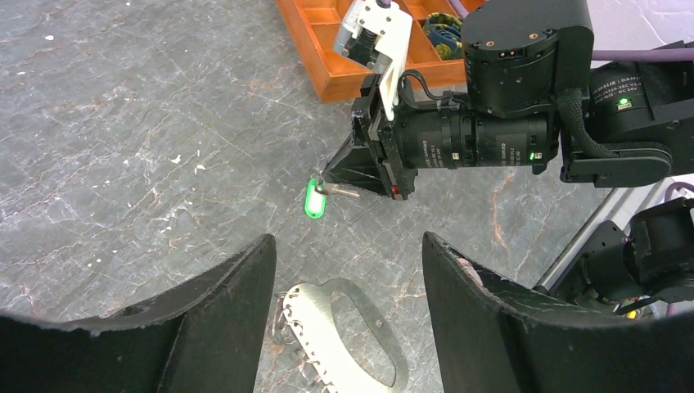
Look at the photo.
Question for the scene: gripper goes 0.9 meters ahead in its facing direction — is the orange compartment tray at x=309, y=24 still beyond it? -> no
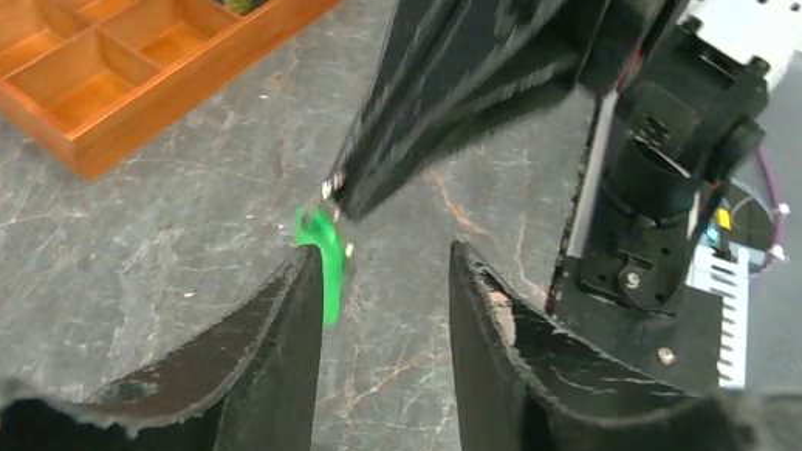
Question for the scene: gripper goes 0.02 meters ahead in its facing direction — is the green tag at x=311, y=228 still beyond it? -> yes
